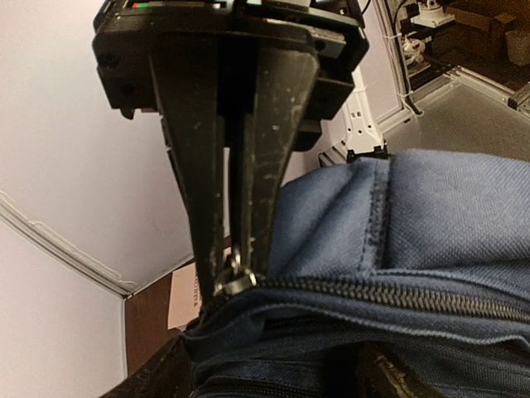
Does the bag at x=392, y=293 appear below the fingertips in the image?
no
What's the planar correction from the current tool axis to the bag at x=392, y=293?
right by 2.8 centimetres; up by 4.3 centimetres
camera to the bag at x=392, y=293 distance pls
~6.1 centimetres
